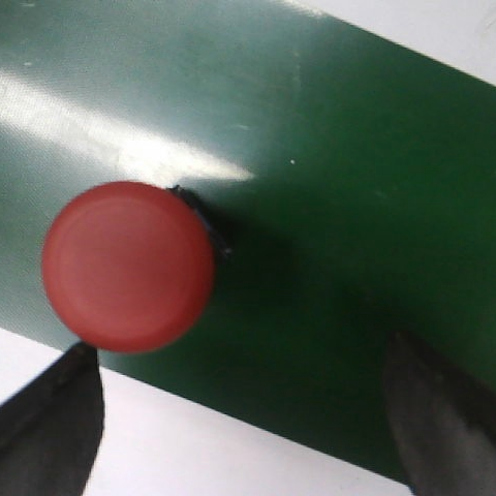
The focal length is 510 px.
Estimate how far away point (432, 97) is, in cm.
18.1
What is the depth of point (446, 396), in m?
0.085
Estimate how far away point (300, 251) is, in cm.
18.4
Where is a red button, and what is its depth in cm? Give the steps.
Position in the image: (129, 252)
Endpoints: (42, 267), (213, 267)
Apparent span = 213 - 42 = 171 px
Physical span ≈ 3.4 cm
Depth = focal length · physical span / apparent span = 510 · 3.4 / 171 = 10.1 cm
